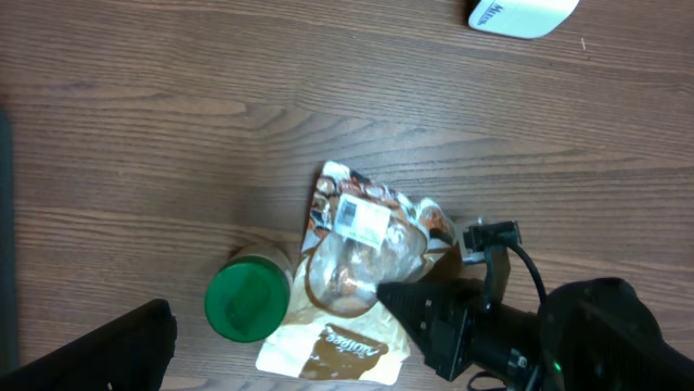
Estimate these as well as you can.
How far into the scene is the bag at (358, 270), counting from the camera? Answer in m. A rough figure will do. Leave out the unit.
0.36
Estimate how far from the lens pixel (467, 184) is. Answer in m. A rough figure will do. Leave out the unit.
0.38
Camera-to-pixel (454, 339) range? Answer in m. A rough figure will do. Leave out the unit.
0.28
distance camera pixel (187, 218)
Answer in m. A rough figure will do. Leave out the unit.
0.35
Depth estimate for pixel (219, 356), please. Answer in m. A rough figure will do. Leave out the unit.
0.36
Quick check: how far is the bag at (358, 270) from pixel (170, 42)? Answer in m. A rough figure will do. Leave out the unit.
0.29
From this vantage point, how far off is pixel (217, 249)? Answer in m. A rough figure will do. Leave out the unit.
0.36
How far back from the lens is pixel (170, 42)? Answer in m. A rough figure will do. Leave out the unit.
0.34
